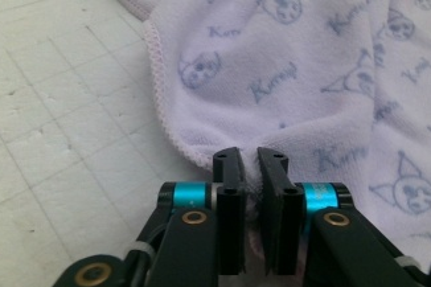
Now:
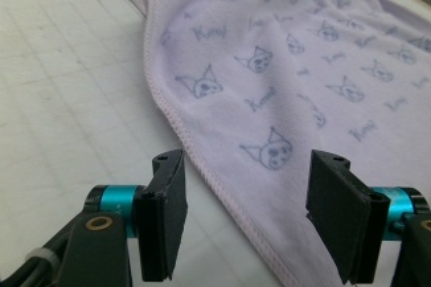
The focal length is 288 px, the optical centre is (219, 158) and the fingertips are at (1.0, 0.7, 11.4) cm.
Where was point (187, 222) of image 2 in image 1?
out of view
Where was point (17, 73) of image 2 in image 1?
out of view
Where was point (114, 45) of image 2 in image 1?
[117, 104]
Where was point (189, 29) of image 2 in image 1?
[220, 55]
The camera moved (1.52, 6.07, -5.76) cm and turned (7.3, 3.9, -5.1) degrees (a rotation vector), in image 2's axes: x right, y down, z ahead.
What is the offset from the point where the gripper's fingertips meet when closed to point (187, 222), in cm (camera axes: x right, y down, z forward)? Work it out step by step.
In image 1: out of view, so can't triangulate
Depth ≈ 12.4 cm
Right of the camera = (x − centre x) × depth / focal length = (187 − 219) × 12.4 / 288 = -1.4 cm
Down from the camera = (y − centre y) × depth / focal length = (222 − 158) × 12.4 / 288 = 2.8 cm
From the fingertips = (right, down, depth) − fingertips = (-1.4, 2.8, 12.4) − (1.0, 0.7, 11.4) = (-2.4, 2.1, 1.0) cm
Between the fingers? no
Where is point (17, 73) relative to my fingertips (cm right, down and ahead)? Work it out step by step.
In image 1: out of view, so can't triangulate
Depth ≈ 15.1 cm
Right of the camera = (x − centre x) × depth / focal length = (17 − 219) × 15.1 / 288 = -10.6 cm
Down from the camera = (y − centre y) × depth / focal length = (73 − 158) × 15.1 / 288 = -4.5 cm
From the fingertips = (right, down, depth) − fingertips = (-10.6, -4.5, 15.1) − (1.0, 0.7, 11.4) = (-11.6, -5.2, 3.7) cm
Between the fingers? no
